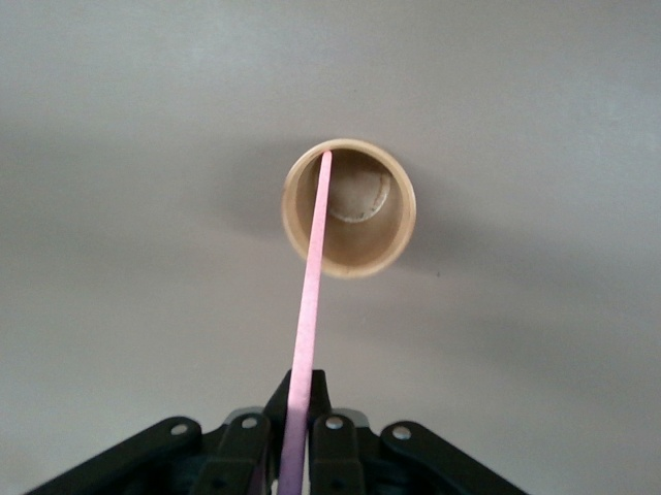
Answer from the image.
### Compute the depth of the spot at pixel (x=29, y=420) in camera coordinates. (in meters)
Roughly 0.462 m

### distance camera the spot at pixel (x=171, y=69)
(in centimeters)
Roughly 34.1 cm

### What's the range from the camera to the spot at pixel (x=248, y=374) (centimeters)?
Roughly 42.4 cm

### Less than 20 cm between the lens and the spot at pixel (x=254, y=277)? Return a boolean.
False

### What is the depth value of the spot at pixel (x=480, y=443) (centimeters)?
Roughly 43.1 cm

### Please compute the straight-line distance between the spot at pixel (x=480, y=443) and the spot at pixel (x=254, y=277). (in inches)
Roughly 11.9 in

